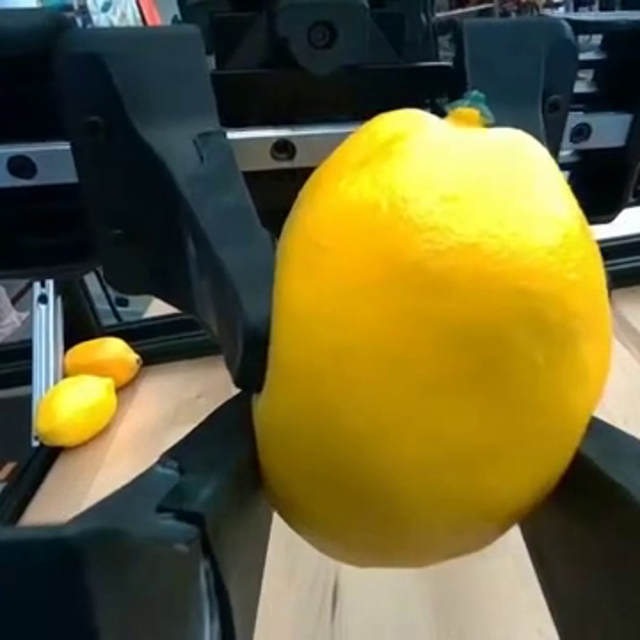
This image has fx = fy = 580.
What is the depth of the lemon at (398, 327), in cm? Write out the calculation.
Physical span ≈ 4.5 cm
Edges: (272, 309), (608, 359)
Span in the image = sqrt((608 - 272)^2 + (359 - 309)^2) = 340 px
Distance = focal length * physical span / span in the image = 580 * 4.5 / 340 = 7.7 cm
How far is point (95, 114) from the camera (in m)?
0.113
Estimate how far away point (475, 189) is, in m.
0.071
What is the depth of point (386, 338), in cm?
7.0
